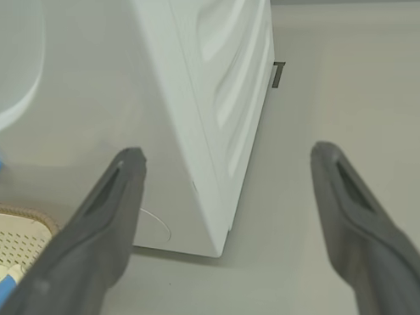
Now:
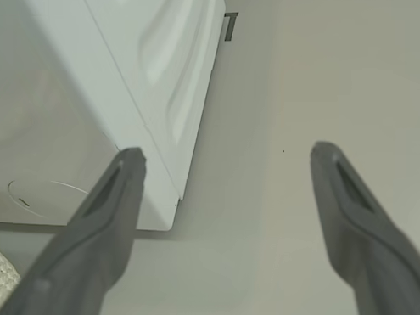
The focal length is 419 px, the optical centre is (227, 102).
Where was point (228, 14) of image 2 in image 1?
[277, 63]
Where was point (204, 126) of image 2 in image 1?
[251, 165]
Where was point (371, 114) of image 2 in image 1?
[406, 168]
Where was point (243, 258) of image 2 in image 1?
[283, 290]
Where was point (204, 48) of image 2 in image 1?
[257, 95]
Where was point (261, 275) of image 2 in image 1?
[300, 307]
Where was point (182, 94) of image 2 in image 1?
[238, 136]
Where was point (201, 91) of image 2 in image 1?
[251, 133]
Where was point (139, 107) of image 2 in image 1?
[210, 147]
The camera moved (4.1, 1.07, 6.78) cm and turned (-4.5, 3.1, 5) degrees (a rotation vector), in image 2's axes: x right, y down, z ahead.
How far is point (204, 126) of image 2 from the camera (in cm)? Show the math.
Match in image 1: (251, 165)
Lens distortion: small
Without the rotation = (251, 165) rotated by (4.5, -3.1, -5) degrees = (232, 130)
Shift in x = 232 - 204 = 28 px
Pixels from centre = 232 - 227 = 5 px
Depth = (focal length * move right - pixels from centre * move ahead) / shift = (419 * 4.1 - 5 * 6.78) / 28 = (1717.9 - 33.9) / 28 = 1684 / 28 = 60.1 cm
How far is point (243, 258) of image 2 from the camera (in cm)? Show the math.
Match in image 1: (283, 290)
Lens distortion: small
Without the rotation = (283, 290) rotated by (4.5, -3.1, -5) degrees = (273, 246)
Shift in x = 273 - 243 = 30 px
Pixels from centre = 273 - 227 = 46 px
Depth = (focal length * move right - pixels from centre * move ahead) / shift = (419 * 4.1 - 46 * 6.78) / 30 = (1717.9 - 311.88) / 30 = 1406.02 / 30 = 46.9 cm
